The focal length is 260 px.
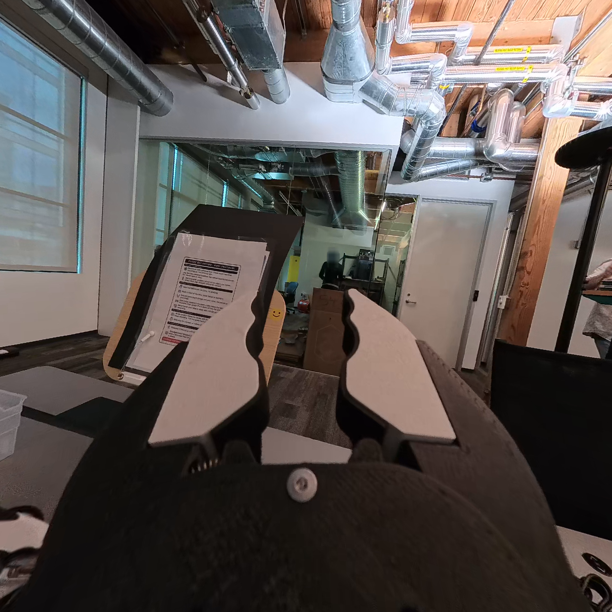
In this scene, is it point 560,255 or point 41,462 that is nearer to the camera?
point 41,462

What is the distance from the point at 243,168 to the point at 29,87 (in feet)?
8.24

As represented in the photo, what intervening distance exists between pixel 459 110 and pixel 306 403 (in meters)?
4.06

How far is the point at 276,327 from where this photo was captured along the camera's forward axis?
18.65 inches

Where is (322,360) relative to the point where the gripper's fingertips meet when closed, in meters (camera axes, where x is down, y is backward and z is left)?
(0.623, -2.746, -0.190)

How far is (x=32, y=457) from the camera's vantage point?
438 millimetres

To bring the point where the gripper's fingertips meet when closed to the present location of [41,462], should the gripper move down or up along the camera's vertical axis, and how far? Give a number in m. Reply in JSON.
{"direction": "down", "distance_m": 0.270}

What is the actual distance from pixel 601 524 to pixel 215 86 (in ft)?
12.98

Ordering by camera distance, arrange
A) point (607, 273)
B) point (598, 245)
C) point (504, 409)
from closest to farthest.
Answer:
point (504, 409) → point (607, 273) → point (598, 245)

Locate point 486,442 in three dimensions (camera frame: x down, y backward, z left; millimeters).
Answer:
(32, -61, -43)

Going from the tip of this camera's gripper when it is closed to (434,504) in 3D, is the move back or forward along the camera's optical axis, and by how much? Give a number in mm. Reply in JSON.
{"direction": "back", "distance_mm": 98}

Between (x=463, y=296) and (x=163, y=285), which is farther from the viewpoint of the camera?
(x=463, y=296)

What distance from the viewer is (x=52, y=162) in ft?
8.46

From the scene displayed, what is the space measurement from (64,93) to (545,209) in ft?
15.49

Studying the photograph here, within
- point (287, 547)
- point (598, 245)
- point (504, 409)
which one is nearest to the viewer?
point (287, 547)

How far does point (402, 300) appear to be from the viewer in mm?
3896

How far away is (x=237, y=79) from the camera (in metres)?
2.30

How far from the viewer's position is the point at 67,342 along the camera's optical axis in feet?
9.21

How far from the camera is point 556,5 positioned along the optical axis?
2.04 m

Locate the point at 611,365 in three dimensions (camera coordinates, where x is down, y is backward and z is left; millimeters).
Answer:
(152, -652, -775)

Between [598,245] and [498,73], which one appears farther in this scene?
[598,245]

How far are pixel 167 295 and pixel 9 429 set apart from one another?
31.9cm

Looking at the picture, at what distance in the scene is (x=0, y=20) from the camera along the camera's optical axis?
208.2cm

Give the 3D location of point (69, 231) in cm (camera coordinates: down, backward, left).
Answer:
(-81.2, -281.2, 259.5)

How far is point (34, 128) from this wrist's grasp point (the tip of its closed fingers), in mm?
3775

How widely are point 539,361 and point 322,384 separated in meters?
2.13

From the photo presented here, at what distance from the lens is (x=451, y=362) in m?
3.85
